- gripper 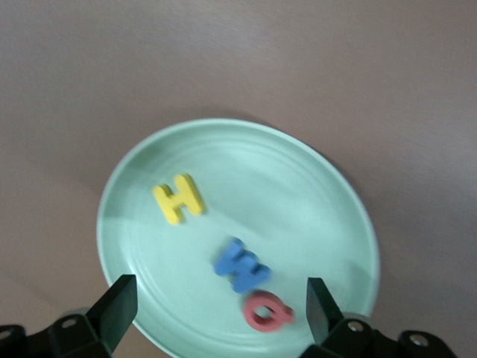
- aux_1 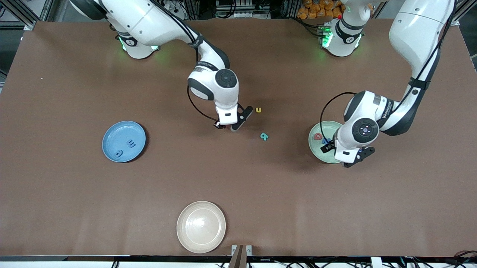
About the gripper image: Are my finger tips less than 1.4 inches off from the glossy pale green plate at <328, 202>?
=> nope
